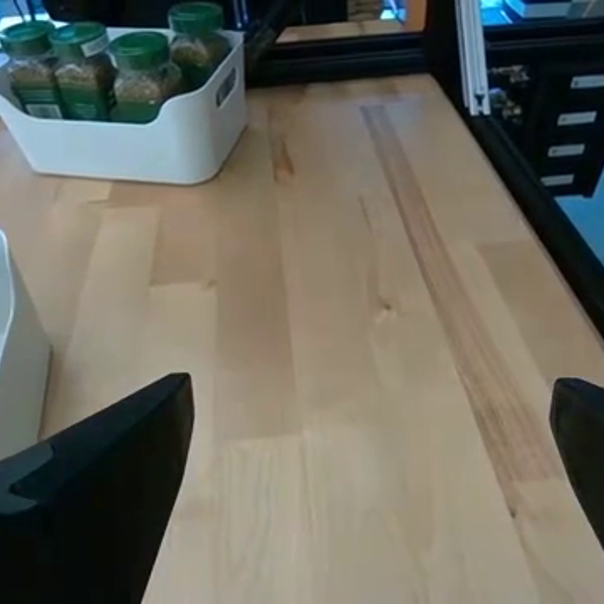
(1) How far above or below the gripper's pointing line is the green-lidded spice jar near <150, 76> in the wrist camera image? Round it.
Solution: You need 8 centimeters up.
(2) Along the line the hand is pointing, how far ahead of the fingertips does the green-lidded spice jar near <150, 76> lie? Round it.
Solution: 35 centimeters.
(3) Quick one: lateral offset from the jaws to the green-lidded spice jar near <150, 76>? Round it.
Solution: It comes to 13 centimeters to the left.
